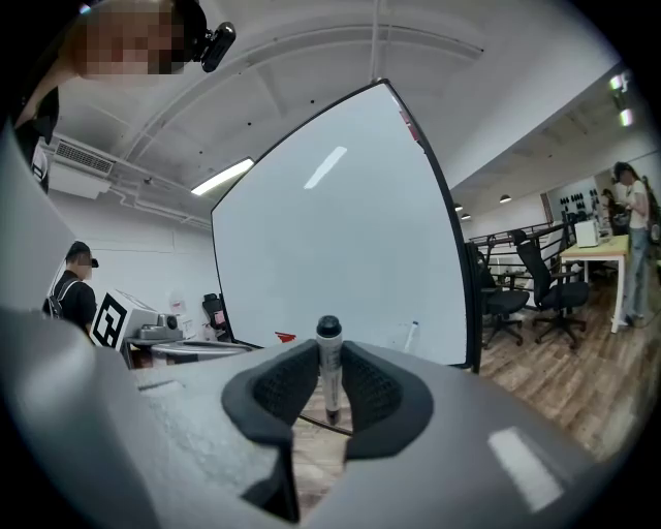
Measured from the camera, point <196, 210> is 113.7 inches away.
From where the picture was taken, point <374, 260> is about 16.0 inches away.
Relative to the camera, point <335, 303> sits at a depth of 18.7 inches.
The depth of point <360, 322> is 17.2 inches.
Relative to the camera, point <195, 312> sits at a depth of 102.0 inches.
